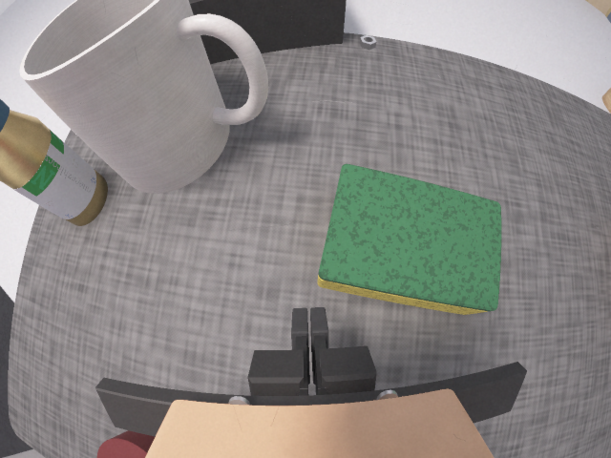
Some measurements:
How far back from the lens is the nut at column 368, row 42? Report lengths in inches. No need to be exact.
9 in.
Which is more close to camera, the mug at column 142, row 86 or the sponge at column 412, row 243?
The mug.
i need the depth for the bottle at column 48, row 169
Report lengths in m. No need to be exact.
0.12 m.
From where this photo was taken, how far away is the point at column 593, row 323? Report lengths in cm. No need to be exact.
14 cm.
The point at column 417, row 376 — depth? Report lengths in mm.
145 mm.
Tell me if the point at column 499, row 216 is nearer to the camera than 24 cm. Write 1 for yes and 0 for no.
1
